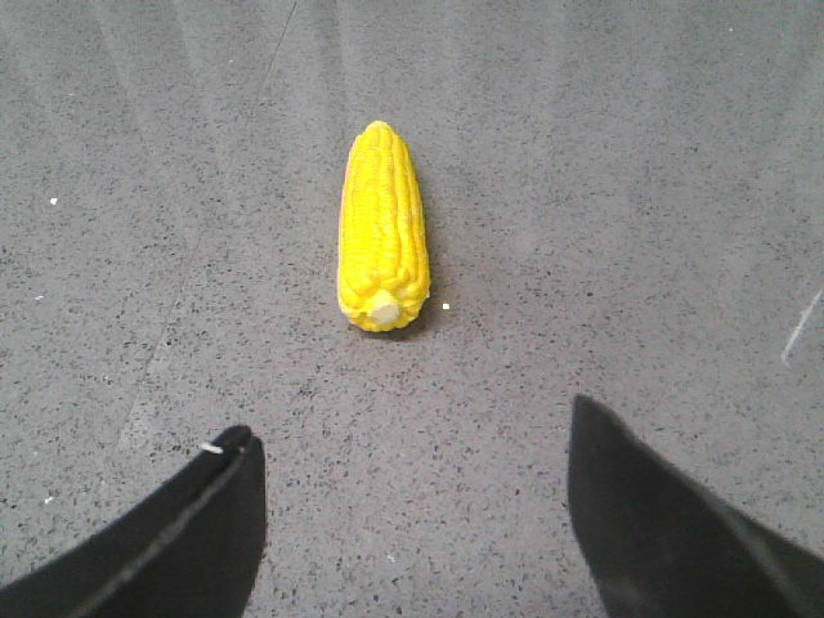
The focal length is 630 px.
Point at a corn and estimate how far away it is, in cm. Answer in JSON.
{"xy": [381, 258], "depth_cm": 31.8}
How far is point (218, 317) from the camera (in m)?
0.355
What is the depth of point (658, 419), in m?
0.306
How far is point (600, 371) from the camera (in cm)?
32.6
